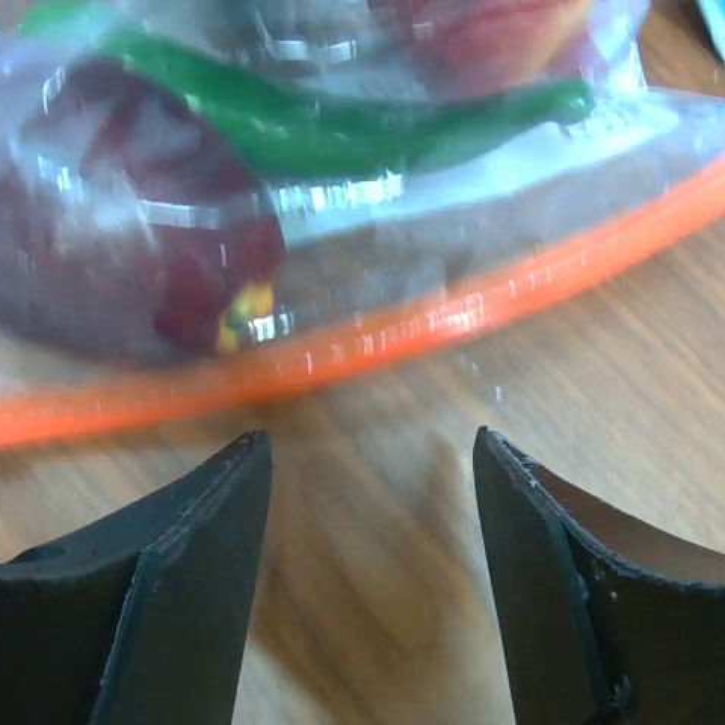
To slide the orange zip strip near 342,351 toward the glossy maroon fruit near 33,157, which way should I push it, left or right, from the camera's view?
a. right b. left
b
Suppose the picture is rotated 270 degrees counterclockwise. Is the bag near 147,230 then in the bottom or top half?
a. bottom b. top
b
If a line-scan sensor read this frame column by column starting from the left edge, which would it capture first, the orange zip strip near 342,351 or the glossy maroon fruit near 33,157?
a. the glossy maroon fruit b. the orange zip strip
a
Cropping away the lower part of the picture bit by bit, which of the glossy maroon fruit near 33,157 or the orange zip strip near 342,351 is the last to remain?
a. the orange zip strip b. the glossy maroon fruit
b
